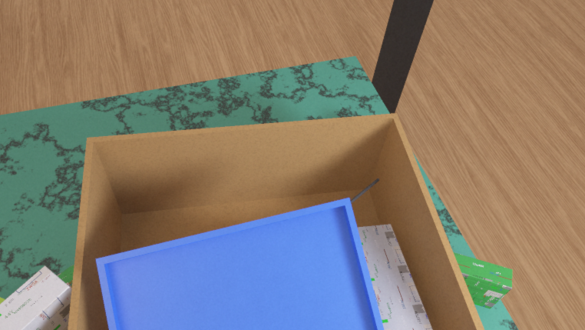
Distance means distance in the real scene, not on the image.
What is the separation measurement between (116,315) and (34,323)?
0.241ft

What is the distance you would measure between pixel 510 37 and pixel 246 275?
2421mm

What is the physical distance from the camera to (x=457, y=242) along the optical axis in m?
0.738

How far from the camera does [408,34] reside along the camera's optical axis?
65.61 inches

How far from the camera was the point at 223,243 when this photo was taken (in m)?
0.506

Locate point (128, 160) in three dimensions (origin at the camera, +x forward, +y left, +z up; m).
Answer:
(0.629, 0.212, 0.006)

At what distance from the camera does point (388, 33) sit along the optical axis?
5.635 ft

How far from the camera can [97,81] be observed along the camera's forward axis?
2.078 meters

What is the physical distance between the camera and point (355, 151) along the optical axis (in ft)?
2.292

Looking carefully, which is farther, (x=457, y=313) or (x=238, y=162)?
(x=238, y=162)

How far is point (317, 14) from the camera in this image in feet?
8.136

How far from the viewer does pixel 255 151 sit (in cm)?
65.8

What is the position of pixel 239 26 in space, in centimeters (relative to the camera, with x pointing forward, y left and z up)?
(237.4, 25.6, 67.4)

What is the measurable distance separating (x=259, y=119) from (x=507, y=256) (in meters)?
1.238

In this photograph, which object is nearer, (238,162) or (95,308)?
(95,308)

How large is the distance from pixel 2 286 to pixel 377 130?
0.546 m

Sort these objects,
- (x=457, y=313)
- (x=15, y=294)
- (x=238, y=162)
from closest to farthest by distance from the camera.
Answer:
(x=15, y=294) < (x=457, y=313) < (x=238, y=162)
